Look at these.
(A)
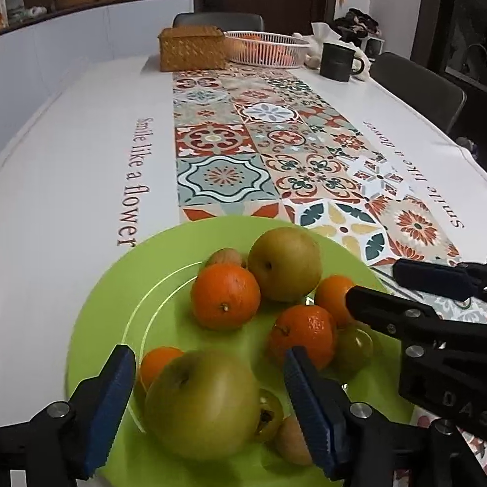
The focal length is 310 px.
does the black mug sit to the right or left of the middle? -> right
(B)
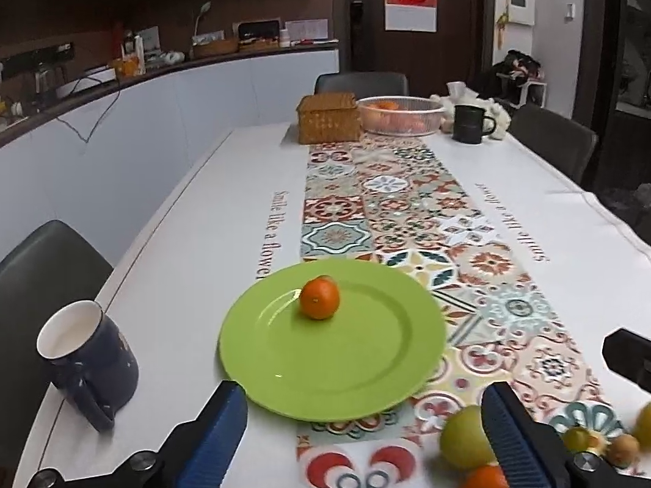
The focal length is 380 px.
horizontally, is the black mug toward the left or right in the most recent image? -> left
